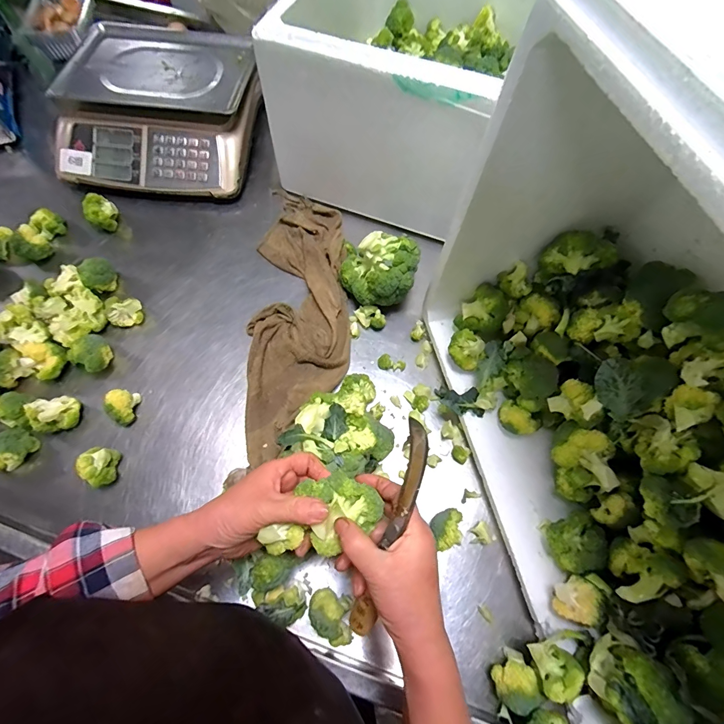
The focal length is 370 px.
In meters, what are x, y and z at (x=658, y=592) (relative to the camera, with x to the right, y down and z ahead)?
(0.286, 0.222, 0.358)

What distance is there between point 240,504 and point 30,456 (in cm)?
39.2

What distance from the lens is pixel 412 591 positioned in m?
0.28

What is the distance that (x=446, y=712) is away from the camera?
260mm

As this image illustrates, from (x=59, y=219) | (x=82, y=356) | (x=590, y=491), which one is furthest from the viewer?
(x=59, y=219)

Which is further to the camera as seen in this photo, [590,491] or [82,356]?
[82,356]

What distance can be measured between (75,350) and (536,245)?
651mm

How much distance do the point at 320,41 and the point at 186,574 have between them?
64.4cm

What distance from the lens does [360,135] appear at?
2.036 feet

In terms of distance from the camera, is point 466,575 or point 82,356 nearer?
point 466,575

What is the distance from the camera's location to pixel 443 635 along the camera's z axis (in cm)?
28.4

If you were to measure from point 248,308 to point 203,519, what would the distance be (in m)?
0.38

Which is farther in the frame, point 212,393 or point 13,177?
point 13,177

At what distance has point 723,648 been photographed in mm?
316

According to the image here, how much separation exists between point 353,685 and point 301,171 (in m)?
0.77

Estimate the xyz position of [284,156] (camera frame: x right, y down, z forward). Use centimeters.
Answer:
(-14.2, -37.7, 67.9)

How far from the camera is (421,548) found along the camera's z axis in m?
0.29

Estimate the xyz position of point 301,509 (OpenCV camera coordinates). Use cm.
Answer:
(-4.9, 12.0, 30.0)

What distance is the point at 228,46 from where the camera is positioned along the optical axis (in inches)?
28.90

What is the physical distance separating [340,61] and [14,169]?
0.67 m

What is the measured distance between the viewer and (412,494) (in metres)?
0.29

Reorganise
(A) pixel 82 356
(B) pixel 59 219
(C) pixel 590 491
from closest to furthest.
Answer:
1. (C) pixel 590 491
2. (A) pixel 82 356
3. (B) pixel 59 219

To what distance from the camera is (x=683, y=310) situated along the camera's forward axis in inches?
14.23
